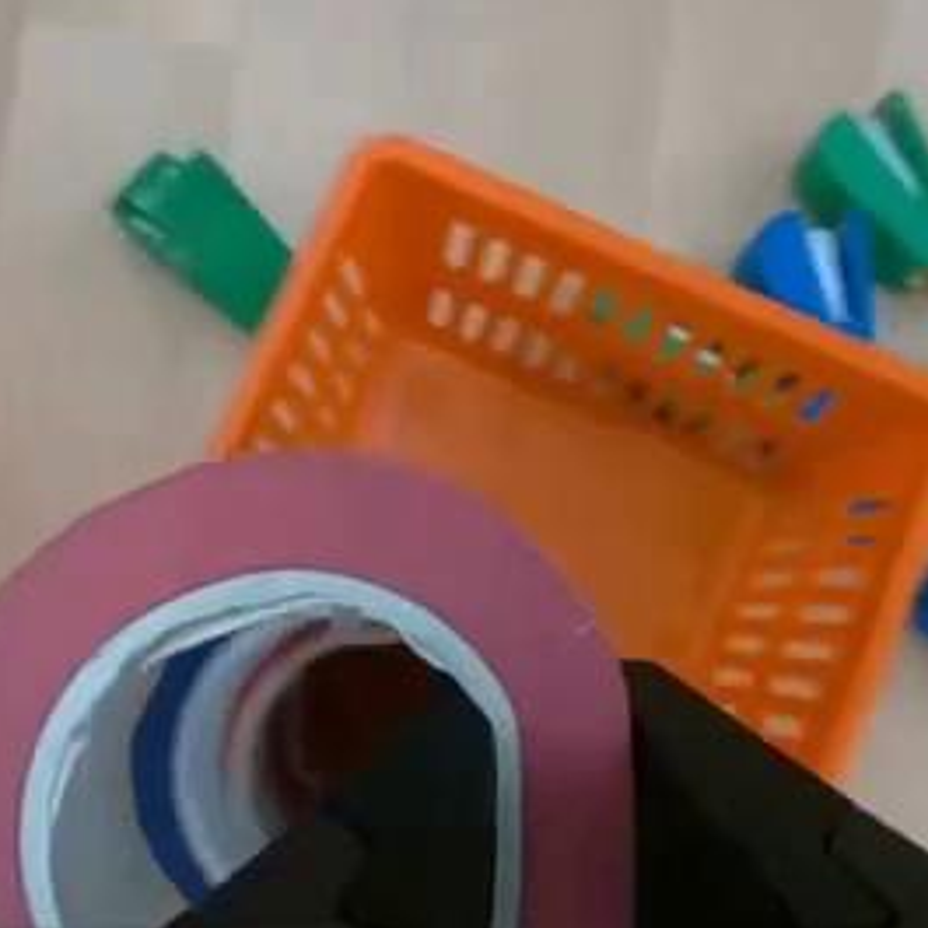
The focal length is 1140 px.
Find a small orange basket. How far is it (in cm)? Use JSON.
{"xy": [712, 449], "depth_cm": 23.3}
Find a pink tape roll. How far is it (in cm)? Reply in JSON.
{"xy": [337, 516], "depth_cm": 9.5}
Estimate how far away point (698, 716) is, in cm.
9.2
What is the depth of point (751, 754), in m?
0.08
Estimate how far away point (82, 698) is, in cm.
9.4
